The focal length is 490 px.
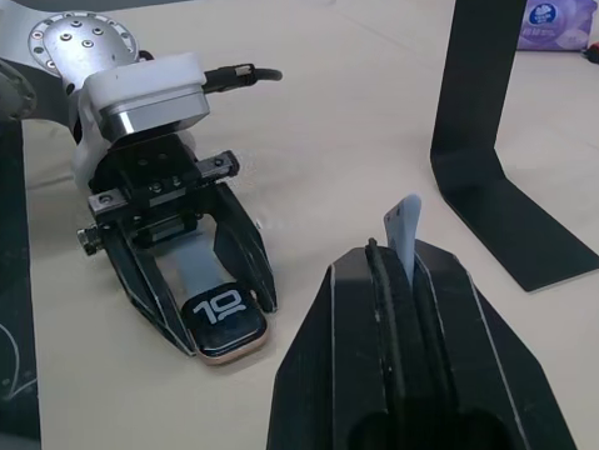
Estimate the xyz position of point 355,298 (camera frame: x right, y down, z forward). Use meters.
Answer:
(0.008, 0.011, 0.072)

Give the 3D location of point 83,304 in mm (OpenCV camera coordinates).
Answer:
(-108, 40, 255)

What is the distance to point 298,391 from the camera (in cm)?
6.4

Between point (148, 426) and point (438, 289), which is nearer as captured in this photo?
point (438, 289)

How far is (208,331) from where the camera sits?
22.6 cm

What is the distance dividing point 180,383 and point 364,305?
16.9 centimetres

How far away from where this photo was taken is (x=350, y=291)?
0.07 meters

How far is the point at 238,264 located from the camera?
257 mm

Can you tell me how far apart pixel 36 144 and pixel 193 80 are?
0.24 metres

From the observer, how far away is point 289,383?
65mm

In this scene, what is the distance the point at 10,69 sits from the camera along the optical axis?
0.26 m

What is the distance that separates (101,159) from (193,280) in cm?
7.5

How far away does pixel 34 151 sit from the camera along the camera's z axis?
1.233ft

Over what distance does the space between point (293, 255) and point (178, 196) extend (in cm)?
6.9

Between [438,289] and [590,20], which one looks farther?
[590,20]

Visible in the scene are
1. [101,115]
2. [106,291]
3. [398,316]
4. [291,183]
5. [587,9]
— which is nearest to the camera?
[398,316]

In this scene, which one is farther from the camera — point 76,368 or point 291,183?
point 291,183

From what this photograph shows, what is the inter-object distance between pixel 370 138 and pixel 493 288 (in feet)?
0.56

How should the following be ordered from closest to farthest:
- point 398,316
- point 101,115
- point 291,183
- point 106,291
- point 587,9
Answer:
point 398,316
point 101,115
point 106,291
point 291,183
point 587,9

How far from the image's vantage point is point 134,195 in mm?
242

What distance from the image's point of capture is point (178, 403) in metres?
0.21

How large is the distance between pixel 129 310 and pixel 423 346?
0.21 meters

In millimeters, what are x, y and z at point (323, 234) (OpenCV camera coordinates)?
(13, 5, 290)
